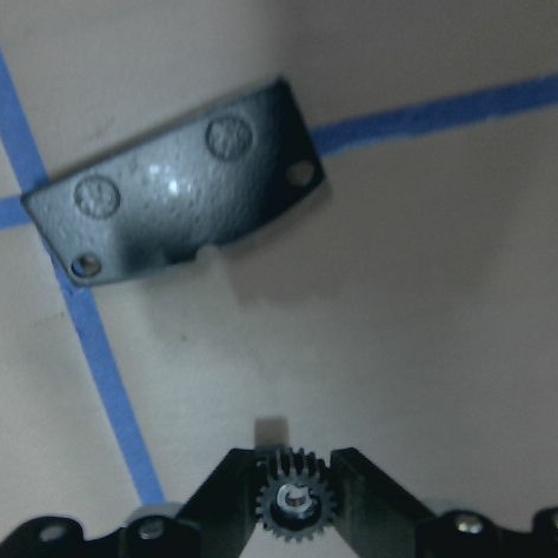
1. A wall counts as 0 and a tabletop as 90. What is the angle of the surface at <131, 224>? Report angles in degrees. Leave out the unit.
89
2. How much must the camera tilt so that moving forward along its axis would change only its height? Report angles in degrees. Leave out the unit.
21
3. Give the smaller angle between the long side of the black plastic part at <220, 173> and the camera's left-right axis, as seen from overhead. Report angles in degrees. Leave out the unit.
23
